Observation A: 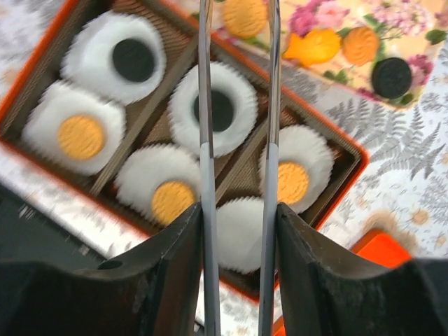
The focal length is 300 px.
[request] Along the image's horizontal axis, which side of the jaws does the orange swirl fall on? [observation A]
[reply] Right.
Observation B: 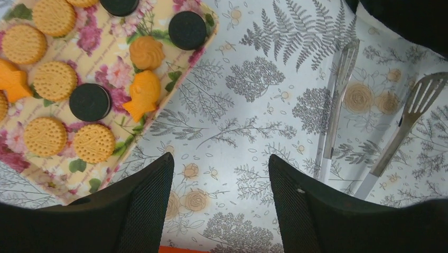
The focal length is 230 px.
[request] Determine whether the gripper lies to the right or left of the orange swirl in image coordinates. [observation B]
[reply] Right.
